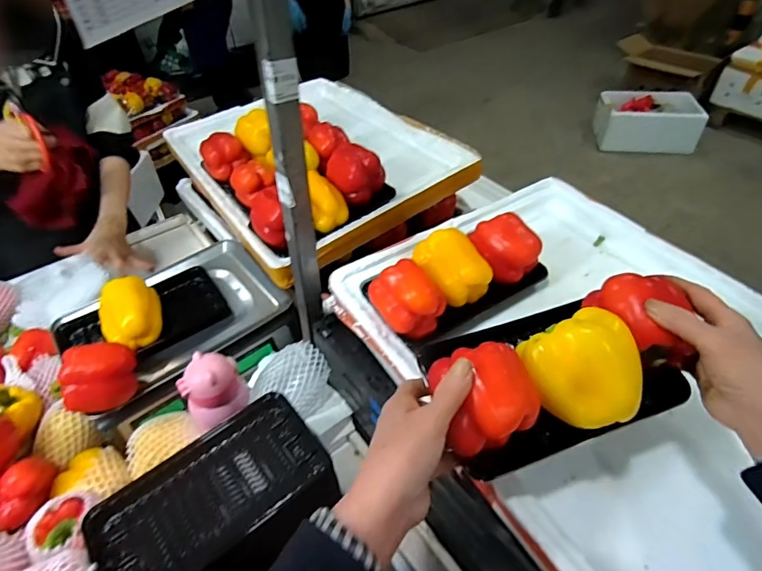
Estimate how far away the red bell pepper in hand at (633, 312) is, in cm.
44.7
